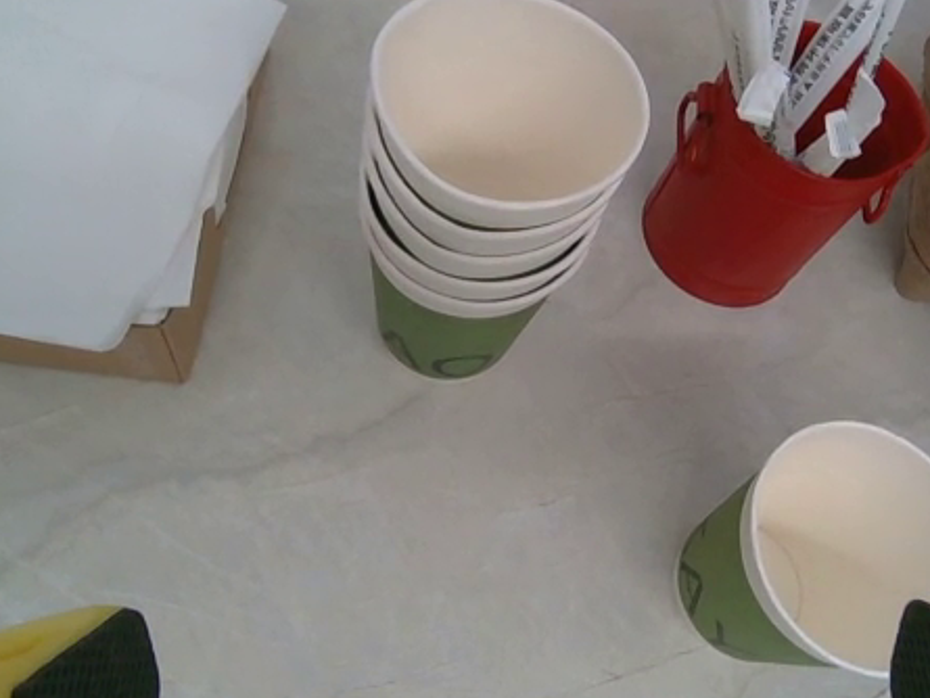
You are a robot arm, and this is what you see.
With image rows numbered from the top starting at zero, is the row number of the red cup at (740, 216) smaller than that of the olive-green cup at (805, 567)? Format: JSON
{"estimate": "yes"}
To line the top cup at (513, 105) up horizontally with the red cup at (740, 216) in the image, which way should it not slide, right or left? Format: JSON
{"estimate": "left"}
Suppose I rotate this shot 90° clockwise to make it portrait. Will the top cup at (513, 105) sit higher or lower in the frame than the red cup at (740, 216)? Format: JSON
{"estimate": "higher"}
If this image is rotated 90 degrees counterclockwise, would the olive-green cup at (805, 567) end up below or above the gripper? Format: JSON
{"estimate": "above"}
